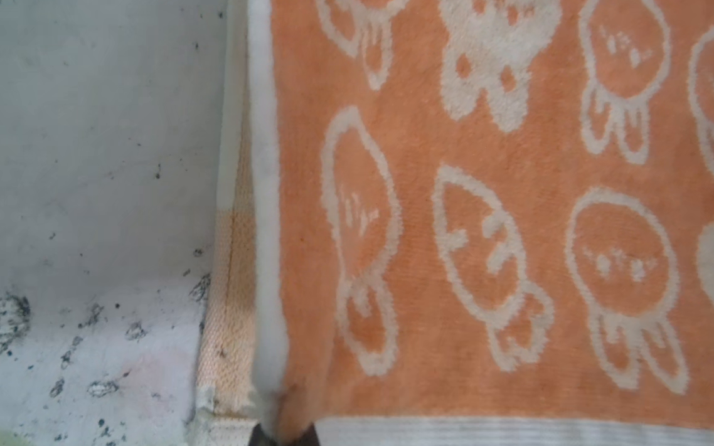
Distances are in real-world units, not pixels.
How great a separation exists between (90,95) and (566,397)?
18.2cm

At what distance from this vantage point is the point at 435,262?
0.469 feet

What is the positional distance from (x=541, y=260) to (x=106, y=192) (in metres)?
0.15

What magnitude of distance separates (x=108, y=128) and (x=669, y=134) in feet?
0.69

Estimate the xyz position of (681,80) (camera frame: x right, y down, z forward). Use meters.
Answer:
(0.127, -0.054, 0.194)

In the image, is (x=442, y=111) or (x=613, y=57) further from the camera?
(x=613, y=57)

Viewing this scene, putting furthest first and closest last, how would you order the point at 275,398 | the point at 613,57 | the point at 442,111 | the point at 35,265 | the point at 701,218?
1. the point at 701,218
2. the point at 613,57
3. the point at 442,111
4. the point at 35,265
5. the point at 275,398

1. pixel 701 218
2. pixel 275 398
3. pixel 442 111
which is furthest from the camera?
pixel 701 218

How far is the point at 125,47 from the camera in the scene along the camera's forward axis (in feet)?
0.38

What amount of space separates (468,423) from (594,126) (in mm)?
112

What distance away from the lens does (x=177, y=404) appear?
137mm

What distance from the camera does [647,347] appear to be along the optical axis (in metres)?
0.19

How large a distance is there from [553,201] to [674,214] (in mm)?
61

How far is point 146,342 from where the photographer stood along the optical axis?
0.426 ft

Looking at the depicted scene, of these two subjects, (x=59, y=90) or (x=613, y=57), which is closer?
(x=59, y=90)

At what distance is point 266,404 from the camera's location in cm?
9.1

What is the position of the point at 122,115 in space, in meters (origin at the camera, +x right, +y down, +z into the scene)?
(-0.072, -0.031, 0.118)

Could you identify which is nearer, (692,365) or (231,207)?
(231,207)

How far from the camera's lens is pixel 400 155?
14.0 centimetres

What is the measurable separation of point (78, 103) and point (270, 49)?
59 millimetres

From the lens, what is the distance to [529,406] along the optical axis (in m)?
0.15

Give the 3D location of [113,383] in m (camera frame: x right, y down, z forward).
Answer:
(-0.079, 0.049, 0.127)

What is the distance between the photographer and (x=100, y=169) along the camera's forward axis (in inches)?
4.62
